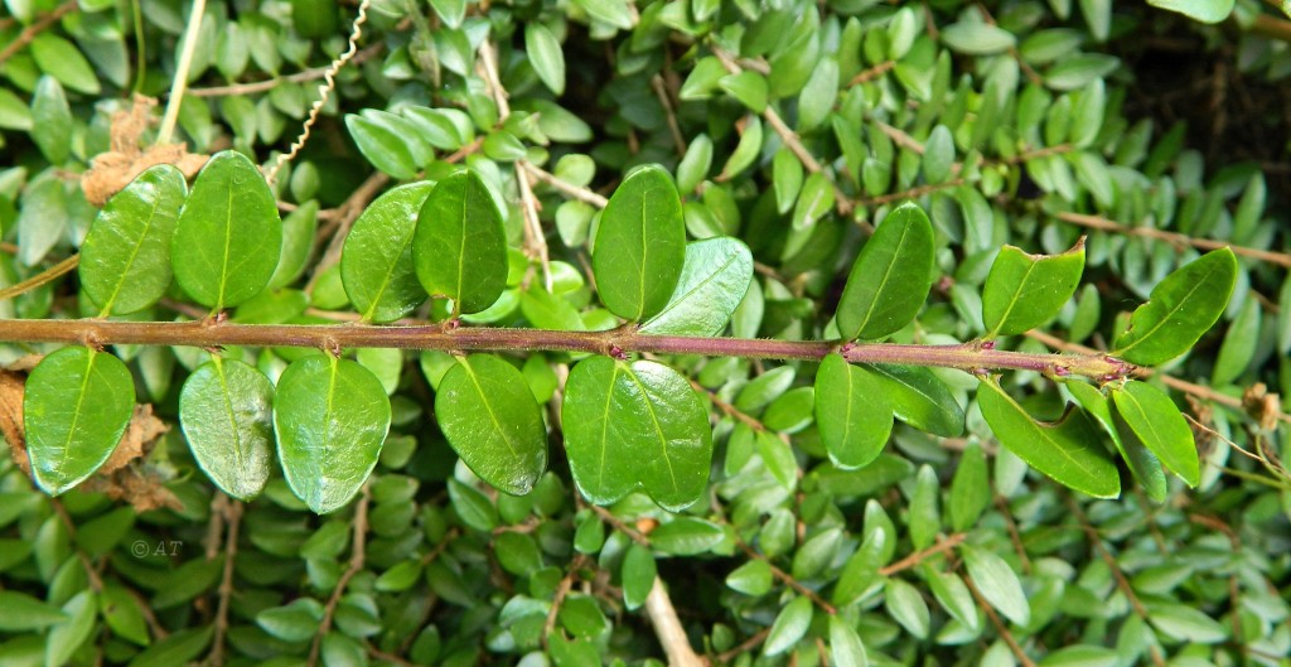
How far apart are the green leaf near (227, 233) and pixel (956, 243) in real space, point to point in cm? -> 10.0 cm
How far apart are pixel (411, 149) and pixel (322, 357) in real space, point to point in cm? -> 4.3 cm
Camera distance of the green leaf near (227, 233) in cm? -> 11.8 cm
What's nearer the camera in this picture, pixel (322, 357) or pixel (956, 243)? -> Pixel (322, 357)
